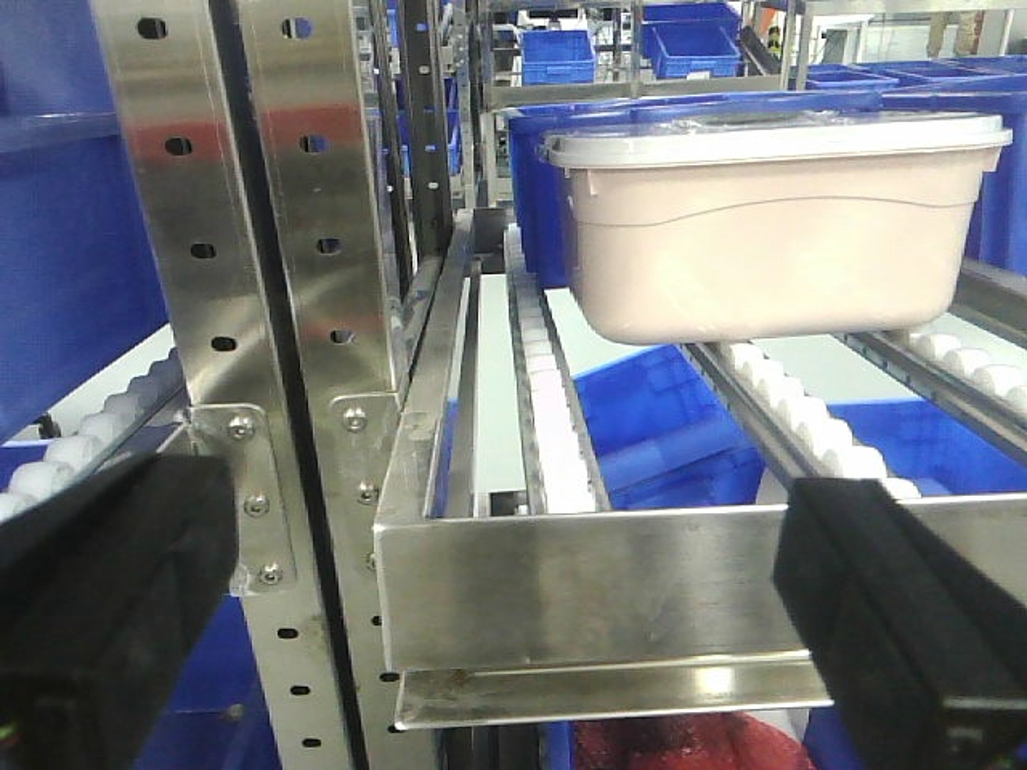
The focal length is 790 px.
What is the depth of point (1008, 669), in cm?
7.6
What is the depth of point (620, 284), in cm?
54.8
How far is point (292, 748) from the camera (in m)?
0.522
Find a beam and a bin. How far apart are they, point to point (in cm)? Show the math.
Beam: pixel (644, 586), depth ≈ 32.2 cm
Bin: pixel (771, 225), depth ≈ 54.1 cm
Difference in the image plane ≈ 22.2 cm
Depth difference = 54.1 - 32.2 = 21.9 cm
Distance = √(difference in the image plane² + depth difference²) = √(22.2² + 21.9²) = 31.2 cm
